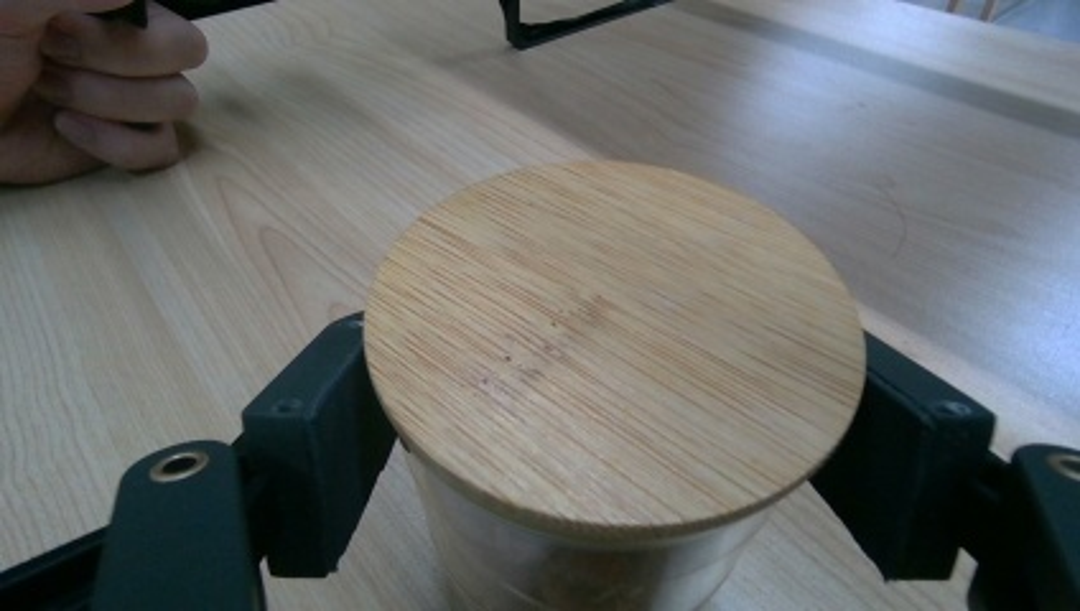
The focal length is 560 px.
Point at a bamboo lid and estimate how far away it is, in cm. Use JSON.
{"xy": [612, 337], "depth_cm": 7.5}
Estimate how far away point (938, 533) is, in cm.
7.1
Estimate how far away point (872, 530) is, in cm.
7.7
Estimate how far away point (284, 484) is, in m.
0.069
